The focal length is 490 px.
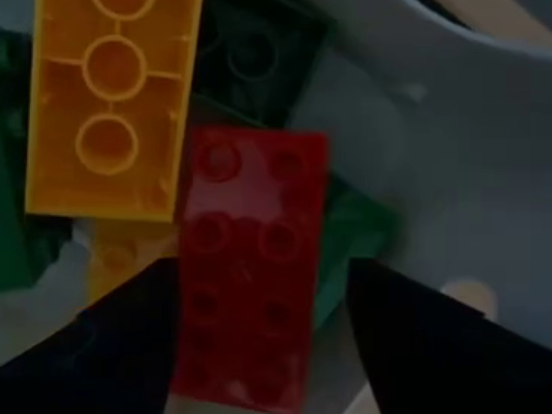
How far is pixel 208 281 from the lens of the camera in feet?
0.36

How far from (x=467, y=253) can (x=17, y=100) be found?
4.30 inches

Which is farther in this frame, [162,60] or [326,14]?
[326,14]

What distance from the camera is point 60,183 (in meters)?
0.10

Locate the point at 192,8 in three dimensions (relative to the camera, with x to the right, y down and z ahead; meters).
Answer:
(-0.017, -0.039, 0.093)

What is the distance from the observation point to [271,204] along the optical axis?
108 mm

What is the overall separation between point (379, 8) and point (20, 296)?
0.444 ft

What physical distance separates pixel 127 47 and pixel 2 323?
10.2 centimetres

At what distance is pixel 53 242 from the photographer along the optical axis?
12.2cm

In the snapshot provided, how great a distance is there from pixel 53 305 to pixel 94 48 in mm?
96

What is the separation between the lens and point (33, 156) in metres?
0.10

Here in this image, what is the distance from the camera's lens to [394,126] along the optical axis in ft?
0.44

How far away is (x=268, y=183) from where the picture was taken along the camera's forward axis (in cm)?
10.8

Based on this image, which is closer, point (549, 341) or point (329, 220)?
point (549, 341)

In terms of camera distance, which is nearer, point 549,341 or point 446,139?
point 549,341

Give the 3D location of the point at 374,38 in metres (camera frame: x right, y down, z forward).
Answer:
(0.022, -0.039, 0.114)

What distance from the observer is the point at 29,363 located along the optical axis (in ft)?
0.19
